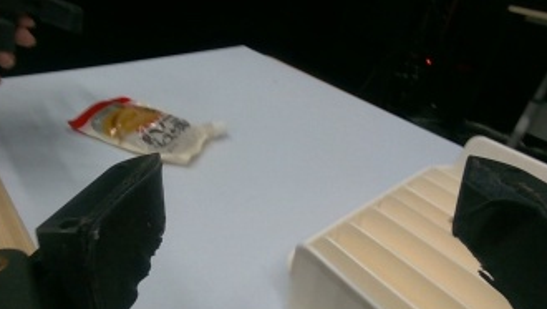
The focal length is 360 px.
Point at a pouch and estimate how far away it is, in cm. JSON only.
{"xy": [141, 128], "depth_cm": 40.9}
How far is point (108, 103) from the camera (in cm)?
45.0
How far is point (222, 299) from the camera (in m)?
0.260
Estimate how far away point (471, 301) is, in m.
0.219
